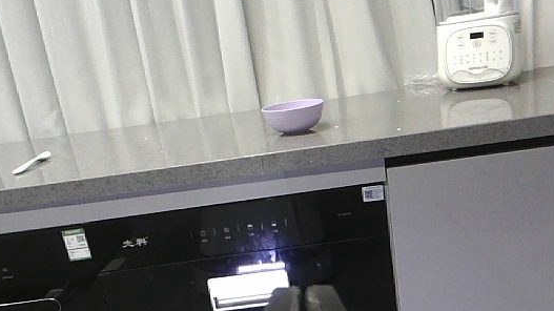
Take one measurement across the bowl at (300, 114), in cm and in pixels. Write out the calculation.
True span ≈ 11.2 cm
Opposite edges: (267, 122), (320, 111)
Span in pixels = √((320 - 267)² + (122 - 111)²) = 54 px
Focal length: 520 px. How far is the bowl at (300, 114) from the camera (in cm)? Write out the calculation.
Distance from the camera = focal length · true span / span in pixels = 520 · 11.2 / 54 = 107.9 cm
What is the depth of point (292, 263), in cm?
104.4
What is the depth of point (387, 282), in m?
1.056
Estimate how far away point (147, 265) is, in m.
1.046
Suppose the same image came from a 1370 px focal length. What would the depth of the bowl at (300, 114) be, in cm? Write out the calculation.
Distance from the camera = focal length · true span / span in pixels = 1370 · 11.2 / 54 = 284.1 cm
